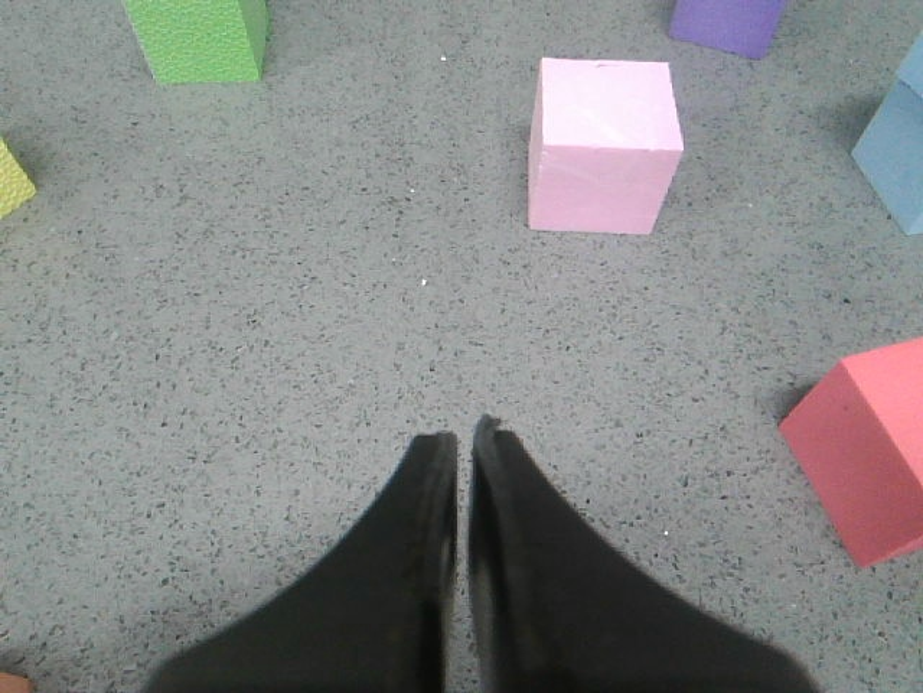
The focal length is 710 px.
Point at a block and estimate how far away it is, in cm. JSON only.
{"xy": [854, 433], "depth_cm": 26.1}
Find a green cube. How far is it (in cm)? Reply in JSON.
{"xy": [193, 39], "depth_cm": 39.5}
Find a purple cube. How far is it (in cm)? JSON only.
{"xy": [739, 28], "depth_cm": 42.8}
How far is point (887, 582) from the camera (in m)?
0.272
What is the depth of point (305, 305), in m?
0.336
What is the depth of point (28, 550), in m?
0.273
